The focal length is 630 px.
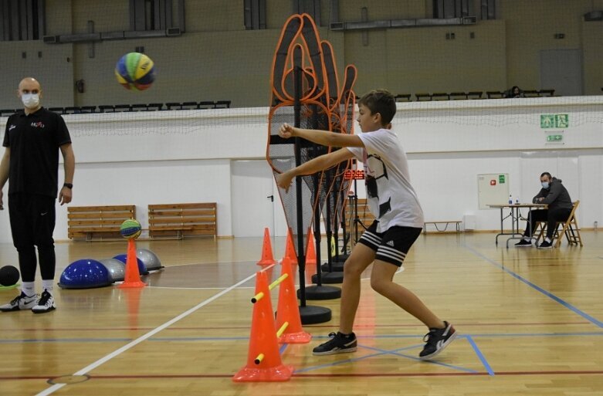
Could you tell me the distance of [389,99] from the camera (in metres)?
3.70

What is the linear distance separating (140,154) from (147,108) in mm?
1768

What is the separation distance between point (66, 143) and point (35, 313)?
1533mm

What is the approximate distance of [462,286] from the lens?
689 cm

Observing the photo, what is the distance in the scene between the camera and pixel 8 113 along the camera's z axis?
2072 centimetres

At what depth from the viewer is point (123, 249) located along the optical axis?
14883mm

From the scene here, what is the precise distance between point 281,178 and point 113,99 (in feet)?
66.0

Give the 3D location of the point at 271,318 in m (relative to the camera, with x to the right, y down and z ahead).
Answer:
(-0.17, 0.66, 3.46)

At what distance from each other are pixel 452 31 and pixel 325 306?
17.8 m

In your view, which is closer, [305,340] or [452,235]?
[305,340]

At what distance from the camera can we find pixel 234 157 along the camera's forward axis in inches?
755

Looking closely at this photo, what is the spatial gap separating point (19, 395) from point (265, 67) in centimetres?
1944

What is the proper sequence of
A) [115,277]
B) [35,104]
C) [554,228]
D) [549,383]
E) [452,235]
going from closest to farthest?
[549,383] < [35,104] < [115,277] < [554,228] < [452,235]

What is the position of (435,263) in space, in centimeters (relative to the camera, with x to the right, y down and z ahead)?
(204, 100, 955)

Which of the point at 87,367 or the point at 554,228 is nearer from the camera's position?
the point at 87,367

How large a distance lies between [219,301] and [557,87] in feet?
60.8

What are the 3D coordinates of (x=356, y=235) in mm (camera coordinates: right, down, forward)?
(969, 669, 11109)

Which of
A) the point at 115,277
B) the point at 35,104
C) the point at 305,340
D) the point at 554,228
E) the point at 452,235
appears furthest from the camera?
the point at 452,235

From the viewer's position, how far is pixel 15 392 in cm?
314

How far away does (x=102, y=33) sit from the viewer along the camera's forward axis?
22.4m

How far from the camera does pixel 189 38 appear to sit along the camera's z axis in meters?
22.3

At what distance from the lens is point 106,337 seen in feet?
14.9

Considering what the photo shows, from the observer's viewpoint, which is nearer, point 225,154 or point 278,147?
point 278,147
